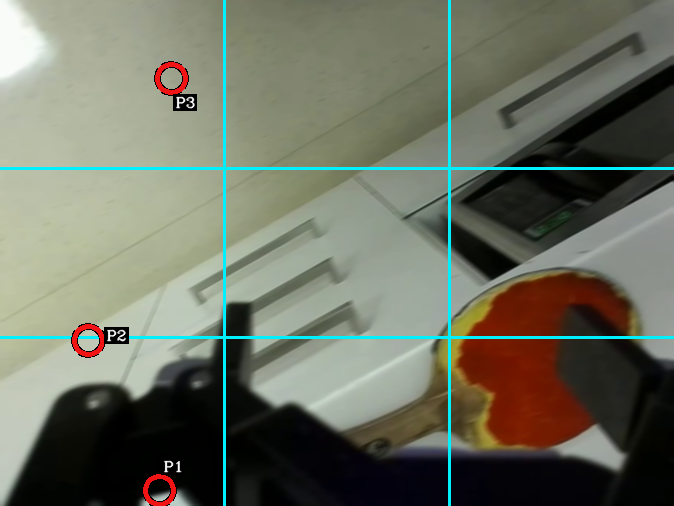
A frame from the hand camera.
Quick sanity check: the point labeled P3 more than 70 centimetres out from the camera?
yes
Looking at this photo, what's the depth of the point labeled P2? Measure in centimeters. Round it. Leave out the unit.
115
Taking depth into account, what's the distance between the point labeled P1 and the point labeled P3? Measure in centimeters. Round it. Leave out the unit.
125
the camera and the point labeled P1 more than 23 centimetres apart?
no
